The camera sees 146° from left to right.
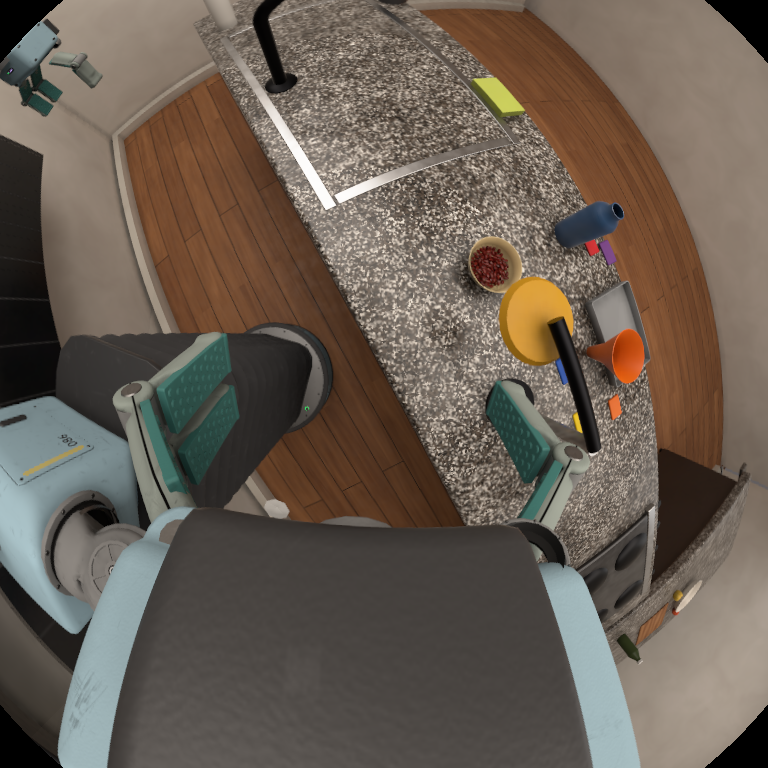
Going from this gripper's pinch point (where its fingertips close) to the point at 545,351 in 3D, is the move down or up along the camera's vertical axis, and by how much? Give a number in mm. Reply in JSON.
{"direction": "up", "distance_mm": 41}

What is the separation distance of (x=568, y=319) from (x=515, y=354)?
8.8 centimetres

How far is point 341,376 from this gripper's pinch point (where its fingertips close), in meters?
1.40

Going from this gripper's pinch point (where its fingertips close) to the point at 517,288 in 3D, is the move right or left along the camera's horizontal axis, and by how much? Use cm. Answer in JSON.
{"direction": "right", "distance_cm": 16.5}

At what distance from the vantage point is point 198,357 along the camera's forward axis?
96mm

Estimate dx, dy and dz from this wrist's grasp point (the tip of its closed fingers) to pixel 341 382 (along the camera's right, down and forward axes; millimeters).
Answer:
(-206, -9, 1387)

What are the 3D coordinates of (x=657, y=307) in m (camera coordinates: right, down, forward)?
(2.056, -0.575, 1.554)

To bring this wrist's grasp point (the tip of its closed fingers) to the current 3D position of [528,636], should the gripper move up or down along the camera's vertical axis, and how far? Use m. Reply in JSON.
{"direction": "down", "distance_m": 0.016}

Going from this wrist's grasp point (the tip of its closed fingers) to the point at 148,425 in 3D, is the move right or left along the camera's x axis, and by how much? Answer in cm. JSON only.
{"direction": "left", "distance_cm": 5.1}

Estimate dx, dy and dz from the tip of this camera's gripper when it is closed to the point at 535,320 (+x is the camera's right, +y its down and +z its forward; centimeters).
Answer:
(18.7, -7.6, 18.4)

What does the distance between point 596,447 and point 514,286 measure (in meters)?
0.23

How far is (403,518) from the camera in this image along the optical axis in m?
1.66

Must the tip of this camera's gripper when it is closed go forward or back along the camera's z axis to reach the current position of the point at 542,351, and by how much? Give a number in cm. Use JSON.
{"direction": "forward", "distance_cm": 19.4}

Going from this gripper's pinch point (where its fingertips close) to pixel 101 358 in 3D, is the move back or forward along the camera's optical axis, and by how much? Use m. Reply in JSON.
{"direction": "forward", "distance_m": 0.166}

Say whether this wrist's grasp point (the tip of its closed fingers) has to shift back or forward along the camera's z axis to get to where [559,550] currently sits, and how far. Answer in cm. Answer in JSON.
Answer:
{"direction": "back", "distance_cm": 9.0}

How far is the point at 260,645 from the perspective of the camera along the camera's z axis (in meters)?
0.01

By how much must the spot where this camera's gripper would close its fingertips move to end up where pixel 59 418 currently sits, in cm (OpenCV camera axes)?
(-41.4, 4.4, 9.4)

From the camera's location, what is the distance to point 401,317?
1.829 ft

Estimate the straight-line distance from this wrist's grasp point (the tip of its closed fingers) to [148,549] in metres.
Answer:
0.11

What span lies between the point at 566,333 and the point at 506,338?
0.07 m
